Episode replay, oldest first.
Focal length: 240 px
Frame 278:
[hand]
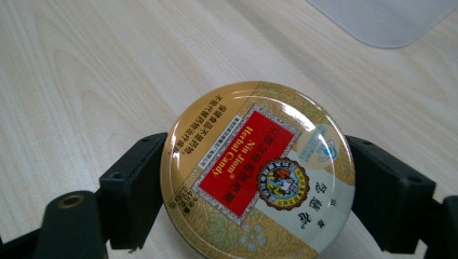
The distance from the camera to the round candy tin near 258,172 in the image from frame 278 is 7.3 centimeters.
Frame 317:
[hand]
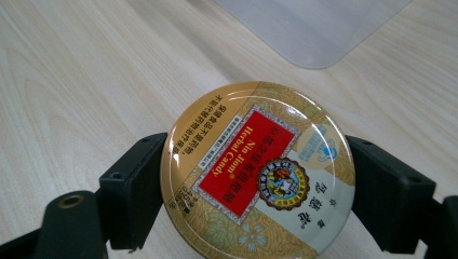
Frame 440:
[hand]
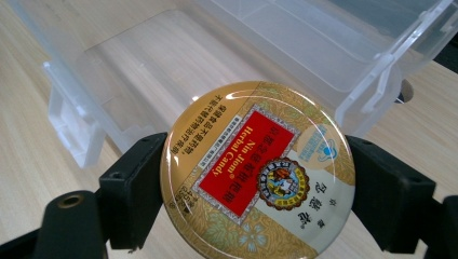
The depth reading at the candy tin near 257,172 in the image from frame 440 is 7.3 centimeters.
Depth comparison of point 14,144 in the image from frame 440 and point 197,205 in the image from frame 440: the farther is point 14,144 in the image from frame 440.
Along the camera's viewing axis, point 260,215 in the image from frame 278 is 6.8 centimeters out.
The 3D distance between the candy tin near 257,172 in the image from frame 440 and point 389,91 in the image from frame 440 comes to 14.8 centimeters.
